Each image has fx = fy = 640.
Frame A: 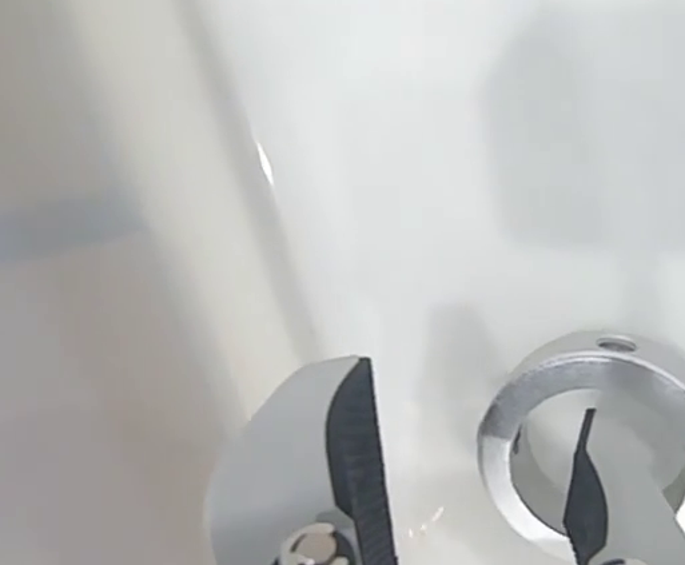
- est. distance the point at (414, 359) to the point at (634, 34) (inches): 3.1
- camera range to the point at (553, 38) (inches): 4.7
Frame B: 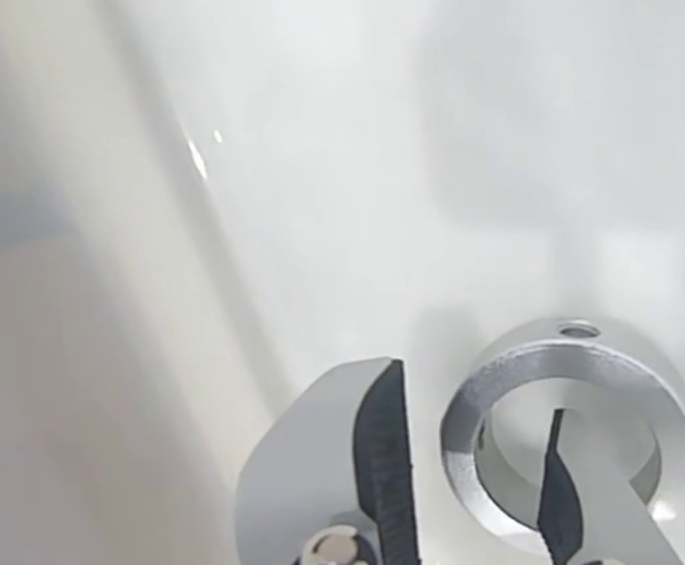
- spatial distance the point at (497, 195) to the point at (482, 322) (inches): 1.0
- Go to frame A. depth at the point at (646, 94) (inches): 4.5
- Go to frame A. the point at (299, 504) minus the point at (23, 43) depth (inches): -2.4
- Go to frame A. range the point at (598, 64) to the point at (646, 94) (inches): 0.4
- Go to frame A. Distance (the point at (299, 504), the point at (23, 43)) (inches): 4.6
